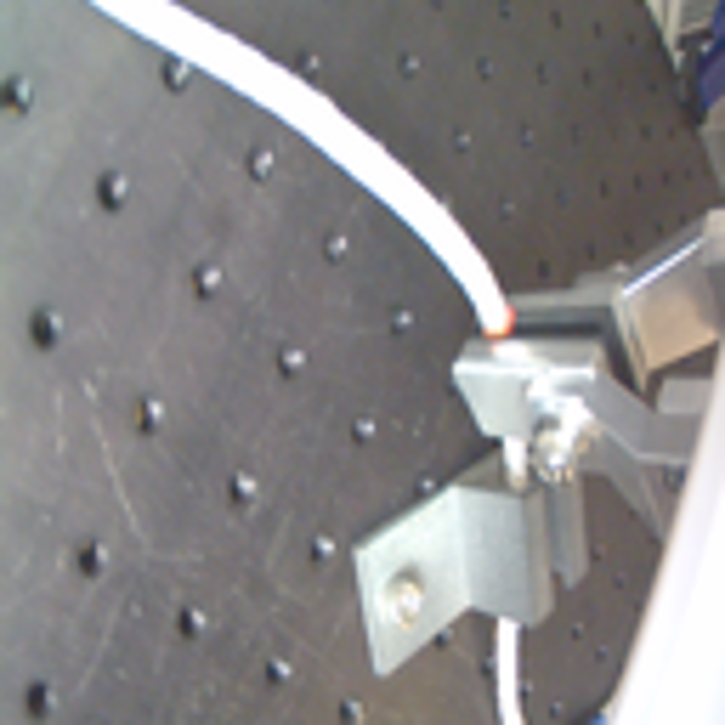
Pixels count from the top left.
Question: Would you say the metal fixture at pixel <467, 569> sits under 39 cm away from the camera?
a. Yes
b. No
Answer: a.

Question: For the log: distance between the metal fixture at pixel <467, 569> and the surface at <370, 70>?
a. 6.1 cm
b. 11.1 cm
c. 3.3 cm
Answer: b.

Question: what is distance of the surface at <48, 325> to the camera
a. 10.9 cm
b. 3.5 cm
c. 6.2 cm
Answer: a.

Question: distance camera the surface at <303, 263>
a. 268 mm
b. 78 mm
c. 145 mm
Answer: c.

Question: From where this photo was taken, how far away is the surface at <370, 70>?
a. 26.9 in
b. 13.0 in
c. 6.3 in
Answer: c.

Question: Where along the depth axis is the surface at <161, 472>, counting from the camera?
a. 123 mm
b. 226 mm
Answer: a.

